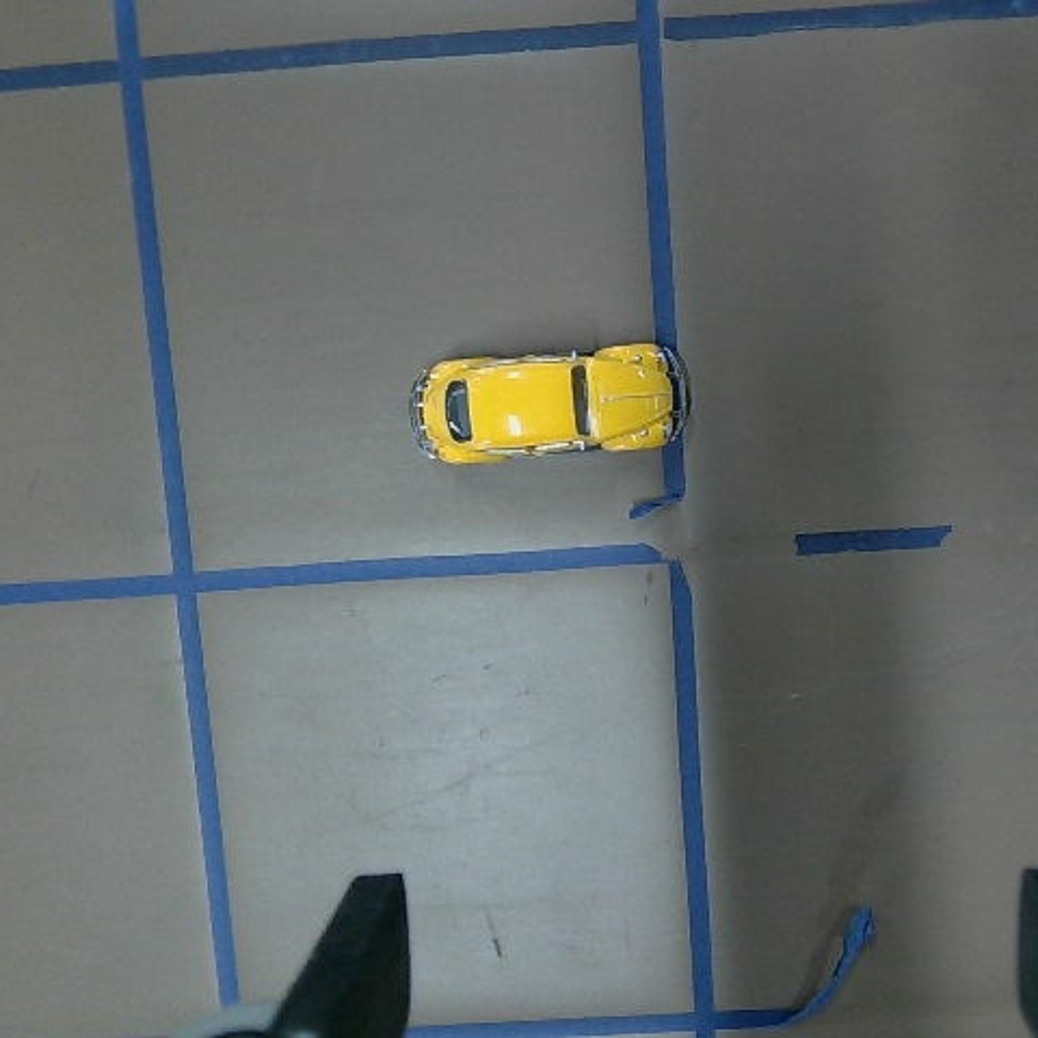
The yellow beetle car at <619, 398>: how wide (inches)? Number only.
1.7
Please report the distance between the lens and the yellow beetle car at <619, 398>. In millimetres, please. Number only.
447
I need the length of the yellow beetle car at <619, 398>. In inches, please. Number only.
5.0
